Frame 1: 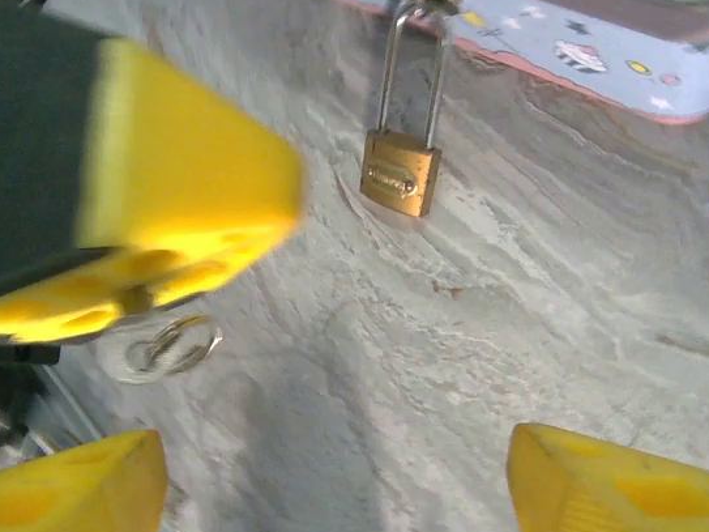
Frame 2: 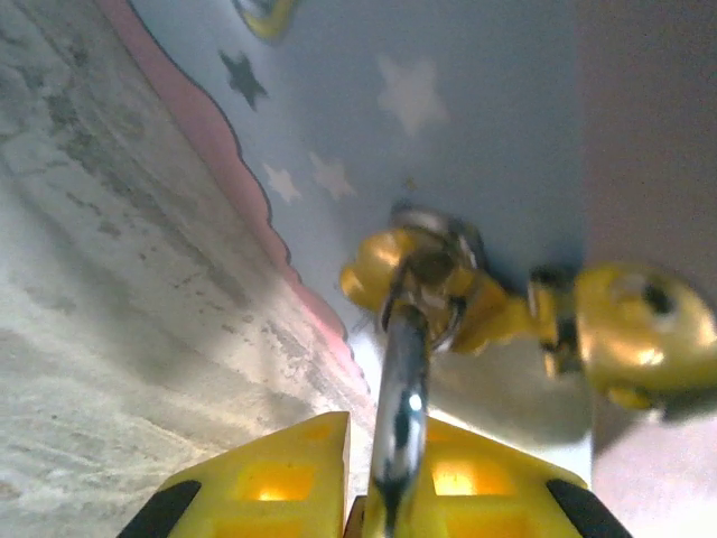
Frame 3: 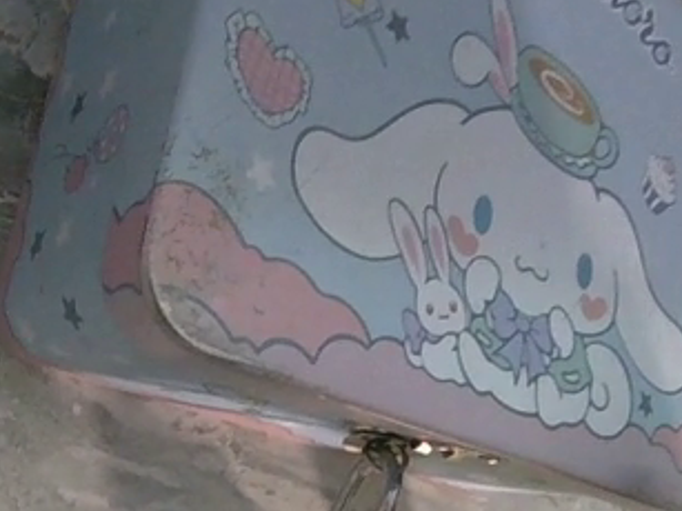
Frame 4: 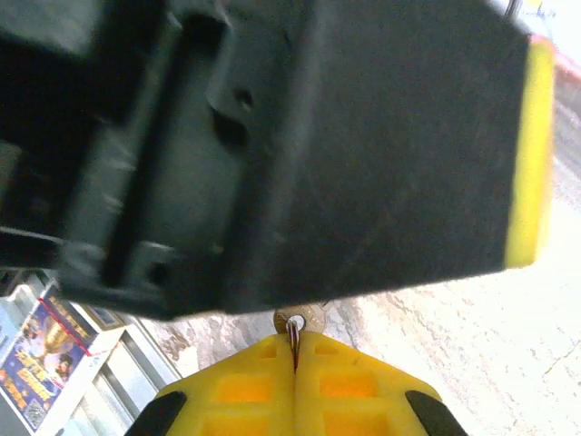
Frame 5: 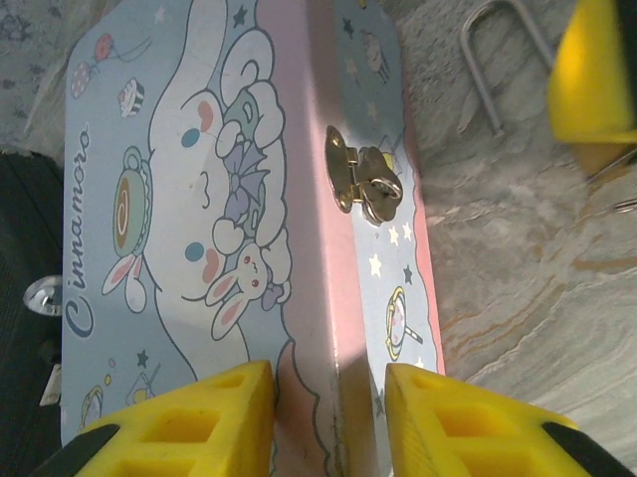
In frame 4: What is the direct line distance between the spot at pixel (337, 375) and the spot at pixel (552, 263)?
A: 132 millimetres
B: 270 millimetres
A
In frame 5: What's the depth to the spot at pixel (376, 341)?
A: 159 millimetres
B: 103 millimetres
B
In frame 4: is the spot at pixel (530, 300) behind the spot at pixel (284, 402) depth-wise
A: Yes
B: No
A
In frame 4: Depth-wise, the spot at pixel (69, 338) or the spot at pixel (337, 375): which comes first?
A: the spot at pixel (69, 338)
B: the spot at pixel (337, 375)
B
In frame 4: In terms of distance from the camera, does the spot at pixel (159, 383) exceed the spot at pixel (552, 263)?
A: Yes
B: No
A
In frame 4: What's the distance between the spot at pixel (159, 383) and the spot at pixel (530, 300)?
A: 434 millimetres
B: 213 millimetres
B
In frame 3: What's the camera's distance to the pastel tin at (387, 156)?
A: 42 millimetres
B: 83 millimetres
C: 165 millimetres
C
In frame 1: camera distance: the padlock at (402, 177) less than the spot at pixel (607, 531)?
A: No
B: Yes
A
